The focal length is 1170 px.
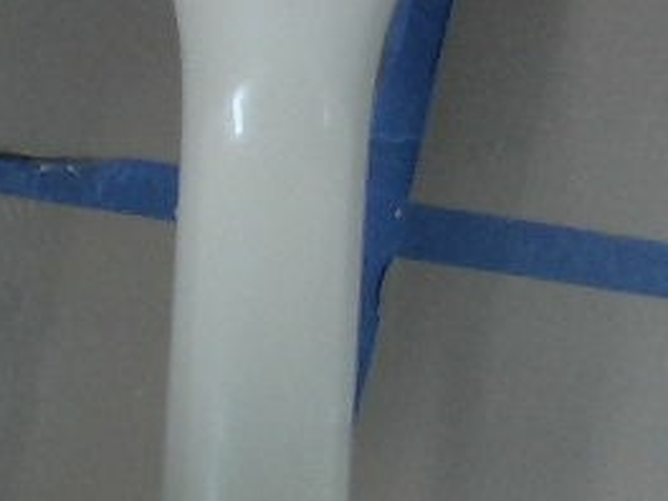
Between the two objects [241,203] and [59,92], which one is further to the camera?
[59,92]

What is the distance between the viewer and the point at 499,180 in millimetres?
205

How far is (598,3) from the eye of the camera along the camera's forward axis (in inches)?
7.79

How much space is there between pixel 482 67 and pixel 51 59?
0.230 feet

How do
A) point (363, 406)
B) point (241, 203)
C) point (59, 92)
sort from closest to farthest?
point (241, 203) → point (59, 92) → point (363, 406)

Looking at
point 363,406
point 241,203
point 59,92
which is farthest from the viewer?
point 363,406

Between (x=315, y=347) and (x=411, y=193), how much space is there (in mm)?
67

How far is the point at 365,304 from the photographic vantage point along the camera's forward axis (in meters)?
0.209

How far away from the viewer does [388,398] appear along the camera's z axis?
0.707 feet

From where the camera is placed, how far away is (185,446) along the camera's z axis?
0.145 metres

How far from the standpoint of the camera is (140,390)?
210 millimetres

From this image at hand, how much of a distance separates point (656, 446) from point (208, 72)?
0.127 metres

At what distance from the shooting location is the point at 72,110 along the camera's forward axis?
0.195 m

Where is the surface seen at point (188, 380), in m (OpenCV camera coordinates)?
(-0.018, 0.016, 0.145)

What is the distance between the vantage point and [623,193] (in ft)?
0.683

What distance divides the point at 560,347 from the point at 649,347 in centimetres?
1.6

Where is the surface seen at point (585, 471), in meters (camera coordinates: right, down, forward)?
(0.047, 0.042, 0.224)

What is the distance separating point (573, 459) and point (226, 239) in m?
0.109

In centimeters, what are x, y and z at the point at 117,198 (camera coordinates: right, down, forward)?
(-3.7, -0.9, 20.0)

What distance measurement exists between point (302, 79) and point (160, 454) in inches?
3.95

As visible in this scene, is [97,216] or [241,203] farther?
[97,216]

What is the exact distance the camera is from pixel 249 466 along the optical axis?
143 millimetres

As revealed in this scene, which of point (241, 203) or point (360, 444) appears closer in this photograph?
point (241, 203)
